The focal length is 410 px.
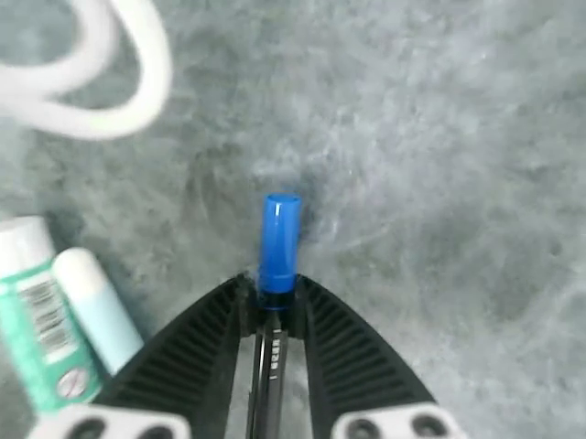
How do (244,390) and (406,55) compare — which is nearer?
(406,55)

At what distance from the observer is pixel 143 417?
0.075 m

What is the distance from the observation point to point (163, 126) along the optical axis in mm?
118

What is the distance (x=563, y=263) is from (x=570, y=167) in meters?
0.030

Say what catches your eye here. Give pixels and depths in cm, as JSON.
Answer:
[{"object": "blue-capped pen", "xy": [279, 236], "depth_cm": 11.2}, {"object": "pale tube-shaped pen", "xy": [96, 305], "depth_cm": 12.8}, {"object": "green-and-white glue stick", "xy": [37, 315], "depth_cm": 12.3}]

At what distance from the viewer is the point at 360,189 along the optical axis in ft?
0.404

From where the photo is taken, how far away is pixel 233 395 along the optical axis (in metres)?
0.141

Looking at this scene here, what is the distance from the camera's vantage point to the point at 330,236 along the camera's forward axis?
0.420 feet

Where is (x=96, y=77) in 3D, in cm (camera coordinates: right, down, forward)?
(-5.7, -3.9, 11.4)

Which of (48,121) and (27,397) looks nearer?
(48,121)

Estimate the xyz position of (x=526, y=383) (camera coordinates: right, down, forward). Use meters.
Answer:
(0.078, 0.057, 0.143)

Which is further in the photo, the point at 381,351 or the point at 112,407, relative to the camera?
the point at 381,351

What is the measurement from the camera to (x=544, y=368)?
0.462 feet

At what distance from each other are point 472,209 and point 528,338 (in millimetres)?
50

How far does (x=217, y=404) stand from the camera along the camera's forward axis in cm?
9.3

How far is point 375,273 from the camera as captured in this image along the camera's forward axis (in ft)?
0.433

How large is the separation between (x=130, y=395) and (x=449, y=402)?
0.367 ft

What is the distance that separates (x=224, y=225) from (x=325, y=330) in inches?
1.81
